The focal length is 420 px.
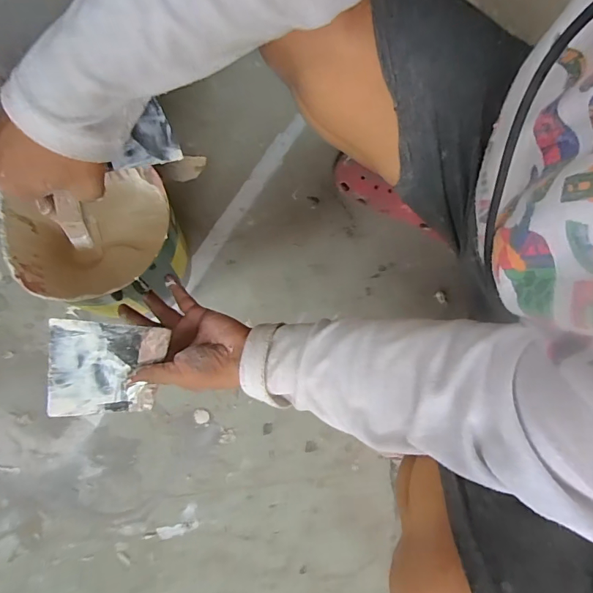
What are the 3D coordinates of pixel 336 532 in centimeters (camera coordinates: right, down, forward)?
(5.5, 32.8, 59.0)

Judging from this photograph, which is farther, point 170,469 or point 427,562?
point 170,469

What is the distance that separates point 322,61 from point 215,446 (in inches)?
19.27

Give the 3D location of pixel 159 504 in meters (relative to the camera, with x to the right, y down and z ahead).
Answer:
(-0.185, 0.282, 0.575)

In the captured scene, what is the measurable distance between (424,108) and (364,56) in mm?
69

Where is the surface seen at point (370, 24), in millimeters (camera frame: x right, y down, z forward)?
(59, -217, 339)

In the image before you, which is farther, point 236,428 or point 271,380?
point 236,428

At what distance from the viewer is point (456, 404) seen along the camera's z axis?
287mm

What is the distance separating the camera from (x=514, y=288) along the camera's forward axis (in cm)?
27.6

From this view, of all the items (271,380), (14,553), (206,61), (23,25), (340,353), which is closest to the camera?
(206,61)

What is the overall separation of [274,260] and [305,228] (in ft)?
0.232

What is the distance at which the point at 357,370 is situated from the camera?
34.3 cm

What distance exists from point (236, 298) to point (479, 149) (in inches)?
14.71

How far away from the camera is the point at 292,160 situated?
26.62 inches

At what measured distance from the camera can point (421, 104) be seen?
14.69 inches

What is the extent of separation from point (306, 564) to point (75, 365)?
42.1 centimetres

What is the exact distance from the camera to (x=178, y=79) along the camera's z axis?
0.304 metres

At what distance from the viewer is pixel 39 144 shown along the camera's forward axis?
29.8 cm

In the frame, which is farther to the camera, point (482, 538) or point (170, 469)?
point (170, 469)

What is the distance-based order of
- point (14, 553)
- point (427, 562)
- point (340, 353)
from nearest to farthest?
point (427, 562) → point (340, 353) → point (14, 553)

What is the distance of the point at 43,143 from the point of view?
11.72 inches

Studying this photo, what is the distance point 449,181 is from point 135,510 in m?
0.565

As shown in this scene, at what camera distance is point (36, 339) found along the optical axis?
1.976 feet
